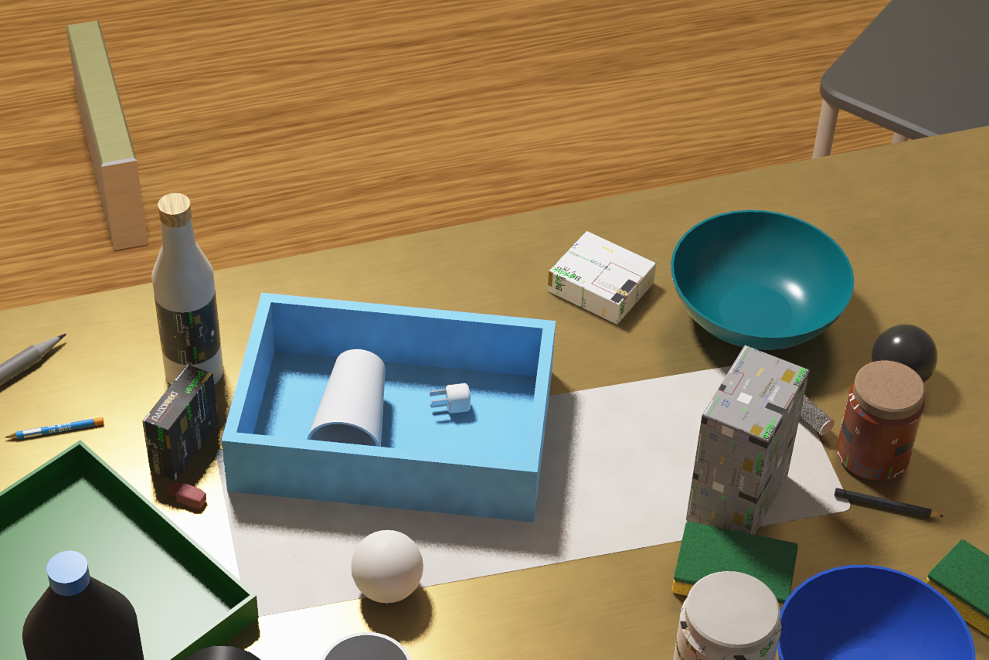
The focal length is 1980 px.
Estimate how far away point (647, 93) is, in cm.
383.7
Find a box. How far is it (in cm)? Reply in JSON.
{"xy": [601, 277], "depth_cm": 210.5}
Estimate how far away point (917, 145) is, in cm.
231.7
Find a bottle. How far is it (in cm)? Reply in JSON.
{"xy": [185, 295], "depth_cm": 191.9}
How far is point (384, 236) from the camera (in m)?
3.54
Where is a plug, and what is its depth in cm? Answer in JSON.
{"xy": [187, 495], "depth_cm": 190.5}
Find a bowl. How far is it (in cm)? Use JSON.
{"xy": [761, 278], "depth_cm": 214.6}
